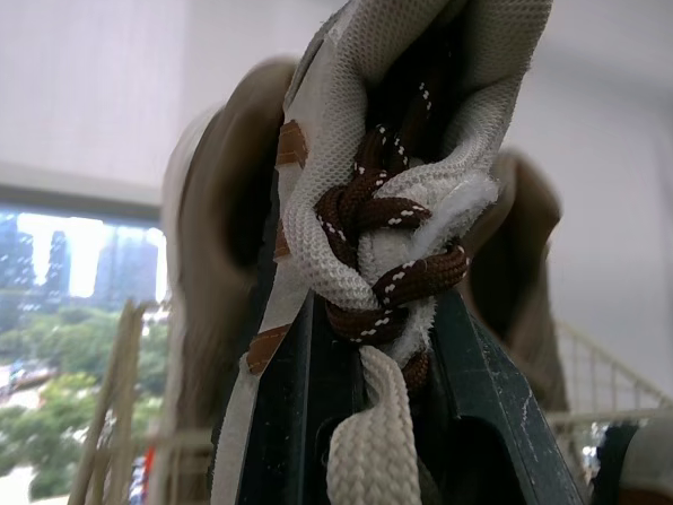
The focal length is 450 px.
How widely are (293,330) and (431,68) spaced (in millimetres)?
52

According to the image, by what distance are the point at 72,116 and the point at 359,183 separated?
3.019 ft

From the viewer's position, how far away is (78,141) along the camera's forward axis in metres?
0.81

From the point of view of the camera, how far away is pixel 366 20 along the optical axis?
0.07 m

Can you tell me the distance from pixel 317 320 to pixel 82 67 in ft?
3.16

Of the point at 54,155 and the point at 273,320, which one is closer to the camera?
the point at 273,320

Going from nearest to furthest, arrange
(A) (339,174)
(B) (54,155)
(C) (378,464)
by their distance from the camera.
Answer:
(C) (378,464)
(A) (339,174)
(B) (54,155)

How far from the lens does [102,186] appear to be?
825mm

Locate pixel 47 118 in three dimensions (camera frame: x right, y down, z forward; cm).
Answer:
(-52.3, -24.4, 79.8)

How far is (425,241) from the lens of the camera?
6.7 centimetres

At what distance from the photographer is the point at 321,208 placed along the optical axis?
2.80 inches

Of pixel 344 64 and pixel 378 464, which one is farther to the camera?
pixel 344 64

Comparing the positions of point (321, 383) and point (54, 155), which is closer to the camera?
point (321, 383)

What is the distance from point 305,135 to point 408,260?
1.34 inches

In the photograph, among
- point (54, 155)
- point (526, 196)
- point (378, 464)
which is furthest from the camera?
point (54, 155)

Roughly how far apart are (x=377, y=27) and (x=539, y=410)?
63 millimetres

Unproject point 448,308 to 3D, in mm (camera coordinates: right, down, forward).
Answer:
(18, 9, 71)

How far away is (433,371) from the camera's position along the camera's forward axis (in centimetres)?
6.5

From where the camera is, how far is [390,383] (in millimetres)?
61

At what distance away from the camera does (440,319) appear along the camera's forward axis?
0.227 feet

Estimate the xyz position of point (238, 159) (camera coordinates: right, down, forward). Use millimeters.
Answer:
(-26, -25, 121)

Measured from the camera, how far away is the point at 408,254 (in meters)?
0.07

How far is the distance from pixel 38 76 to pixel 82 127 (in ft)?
0.38
